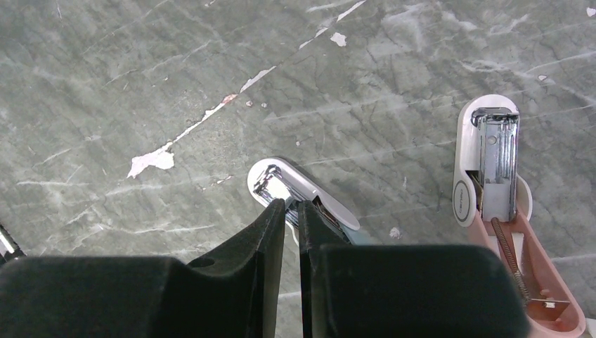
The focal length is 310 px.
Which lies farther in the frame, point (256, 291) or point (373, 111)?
point (373, 111)

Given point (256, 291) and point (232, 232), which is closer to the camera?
point (256, 291)

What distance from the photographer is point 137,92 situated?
18.3cm

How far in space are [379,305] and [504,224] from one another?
14.6cm

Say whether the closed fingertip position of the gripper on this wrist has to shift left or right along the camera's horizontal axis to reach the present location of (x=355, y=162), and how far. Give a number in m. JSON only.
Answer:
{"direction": "right", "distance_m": 0.035}

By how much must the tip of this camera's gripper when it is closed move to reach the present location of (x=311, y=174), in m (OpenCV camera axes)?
(0.010, -0.014, 0.028)

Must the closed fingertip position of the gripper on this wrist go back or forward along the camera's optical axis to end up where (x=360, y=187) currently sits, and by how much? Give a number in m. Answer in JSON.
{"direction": "forward", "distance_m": 0.025}

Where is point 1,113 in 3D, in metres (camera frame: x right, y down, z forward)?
(-0.197, -0.035, 0.197)

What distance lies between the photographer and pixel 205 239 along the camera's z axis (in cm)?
19.2

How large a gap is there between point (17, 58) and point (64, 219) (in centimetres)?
10.6

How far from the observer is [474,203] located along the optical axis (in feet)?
0.471

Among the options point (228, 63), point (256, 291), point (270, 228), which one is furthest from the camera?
point (228, 63)

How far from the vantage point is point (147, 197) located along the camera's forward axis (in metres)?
0.192

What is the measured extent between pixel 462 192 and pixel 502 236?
27 millimetres

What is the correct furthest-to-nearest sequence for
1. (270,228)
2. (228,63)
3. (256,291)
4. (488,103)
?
(228,63) → (488,103) → (270,228) → (256,291)

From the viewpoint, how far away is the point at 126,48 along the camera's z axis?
0.589 ft

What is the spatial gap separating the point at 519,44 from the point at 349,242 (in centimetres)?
13.2

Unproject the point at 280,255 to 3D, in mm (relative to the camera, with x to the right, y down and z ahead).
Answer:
(-9, 35, 121)

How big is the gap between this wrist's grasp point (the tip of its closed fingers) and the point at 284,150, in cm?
4.0

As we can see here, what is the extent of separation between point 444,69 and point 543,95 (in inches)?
2.03

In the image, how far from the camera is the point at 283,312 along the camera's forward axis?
193 millimetres

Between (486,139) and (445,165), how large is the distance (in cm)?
2.5

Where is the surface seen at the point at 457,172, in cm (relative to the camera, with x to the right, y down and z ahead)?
(8.2, 0.3, 16.1)

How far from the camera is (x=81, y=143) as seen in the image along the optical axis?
193mm

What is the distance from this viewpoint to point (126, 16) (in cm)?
17.7

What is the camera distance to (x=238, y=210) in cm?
18.6
